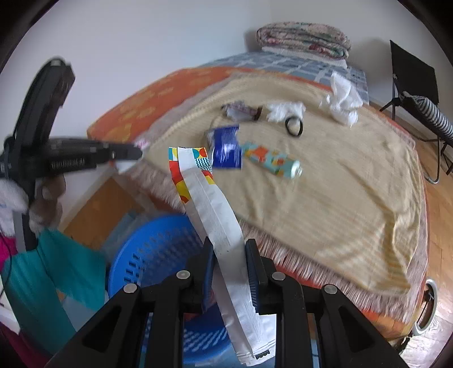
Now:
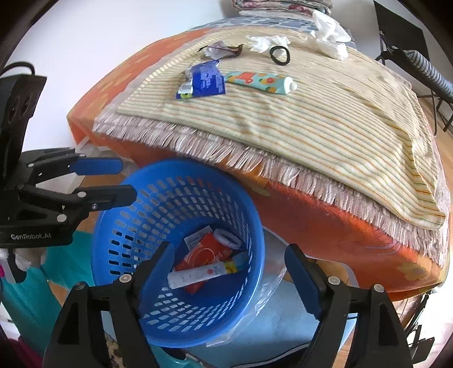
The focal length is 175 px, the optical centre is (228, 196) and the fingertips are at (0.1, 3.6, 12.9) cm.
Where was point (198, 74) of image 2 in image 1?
[219, 144]
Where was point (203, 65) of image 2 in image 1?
[224, 133]
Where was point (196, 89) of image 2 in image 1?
[217, 160]
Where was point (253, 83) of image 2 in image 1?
[266, 163]
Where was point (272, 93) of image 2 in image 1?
[280, 176]
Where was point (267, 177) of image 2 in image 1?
[263, 255]
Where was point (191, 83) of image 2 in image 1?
[212, 153]
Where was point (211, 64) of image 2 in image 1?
[231, 132]
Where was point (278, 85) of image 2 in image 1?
[286, 168]
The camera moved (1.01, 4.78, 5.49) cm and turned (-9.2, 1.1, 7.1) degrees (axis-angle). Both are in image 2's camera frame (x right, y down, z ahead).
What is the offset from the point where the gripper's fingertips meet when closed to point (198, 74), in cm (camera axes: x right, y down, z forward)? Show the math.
Same point in image 1: (219, 144)
Lens distortion: too large to triangulate
Depth ≈ 19.0 cm
Right of the camera ≈ -4.0 cm
Down from the camera ≈ -16.5 cm
From the fingertips = (right, down, depth) − fingertips = (-4.0, -16.5, 19.0) − (0.1, 3.6, 12.9) = (-4.1, -20.1, 6.1) cm
If I closed now, would that point be between the fingertips? no
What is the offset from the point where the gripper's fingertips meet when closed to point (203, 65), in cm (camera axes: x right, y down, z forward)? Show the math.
Same point in image 1: (224, 133)
Lens distortion: too large to triangulate
Depth ≈ 19.9 cm
Right of the camera ≈ -3.5 cm
Down from the camera ≈ -19.0 cm
From the fingertips = (right, down, depth) − fingertips = (-3.5, -19.0, 19.9) − (0.1, 3.6, 12.9) = (-3.6, -22.6, 7.0) cm
If I closed now, would that point be between the fingertips? no
